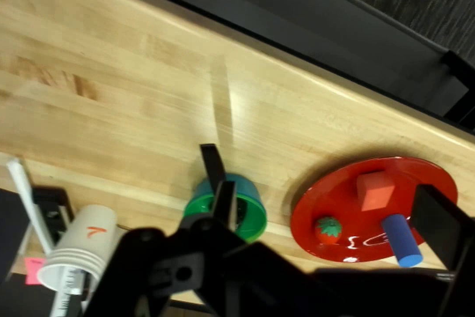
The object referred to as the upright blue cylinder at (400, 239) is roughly eight centimetres long.
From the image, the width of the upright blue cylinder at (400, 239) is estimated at four centimetres.
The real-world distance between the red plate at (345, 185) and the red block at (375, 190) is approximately six centimetres.
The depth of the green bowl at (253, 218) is forty-eight centimetres.
